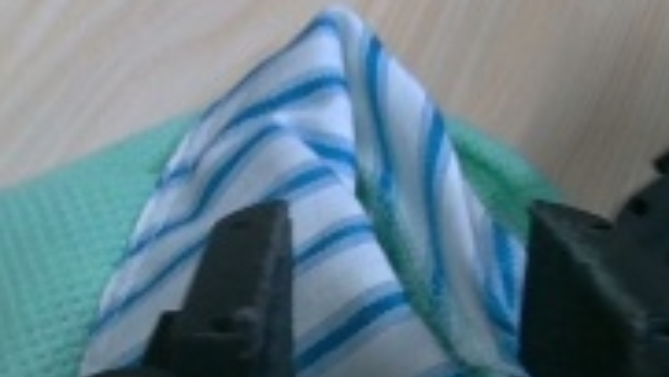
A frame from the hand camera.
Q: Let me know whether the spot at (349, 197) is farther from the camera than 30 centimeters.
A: No.
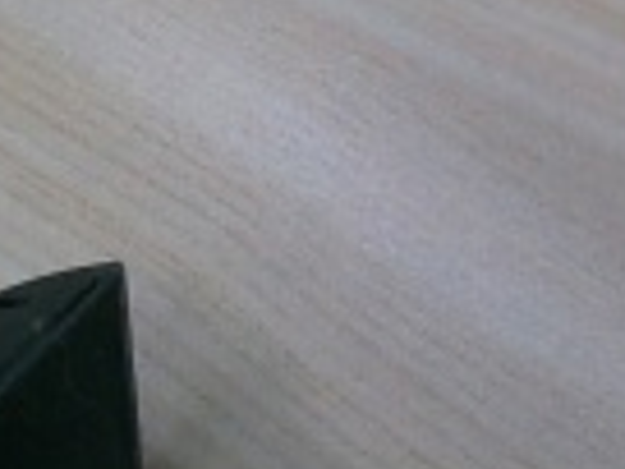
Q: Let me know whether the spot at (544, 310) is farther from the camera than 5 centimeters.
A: Yes.
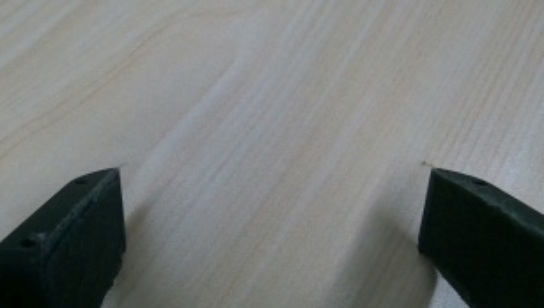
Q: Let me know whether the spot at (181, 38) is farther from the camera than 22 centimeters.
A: No.
